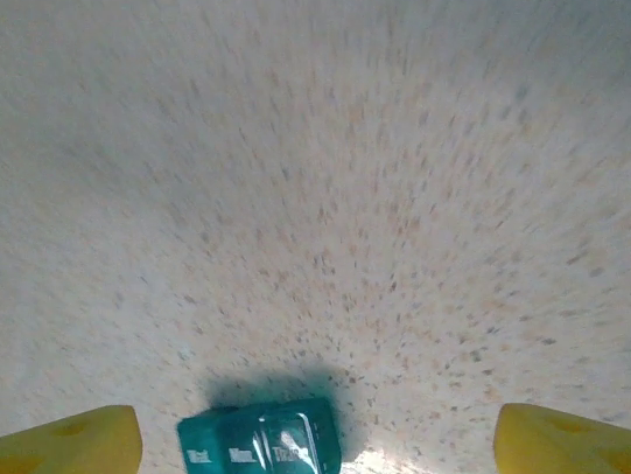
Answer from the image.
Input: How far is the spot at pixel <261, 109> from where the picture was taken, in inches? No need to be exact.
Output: Roughly 9 in
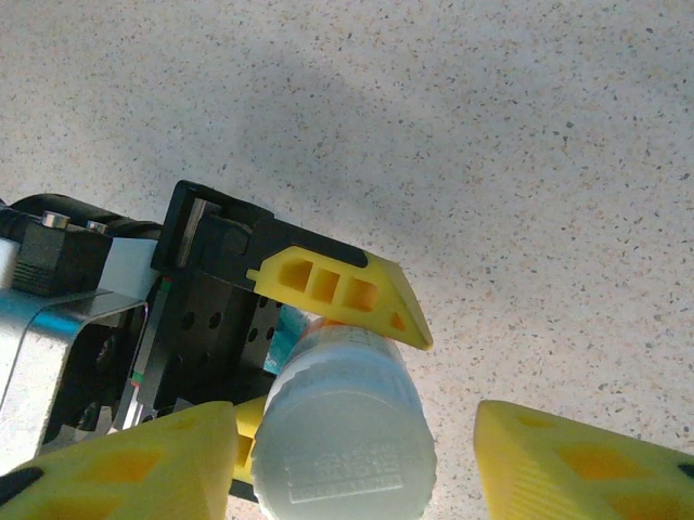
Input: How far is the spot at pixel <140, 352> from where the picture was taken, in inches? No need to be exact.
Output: Roughly 6 in
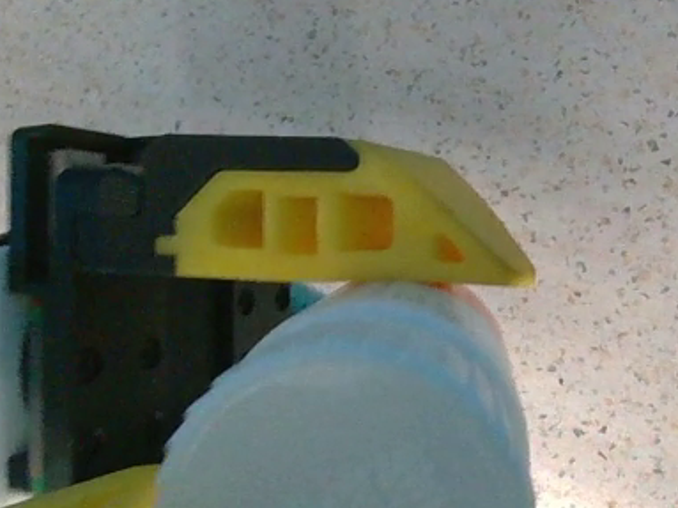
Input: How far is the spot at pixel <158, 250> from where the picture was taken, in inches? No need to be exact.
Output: Roughly 5 in
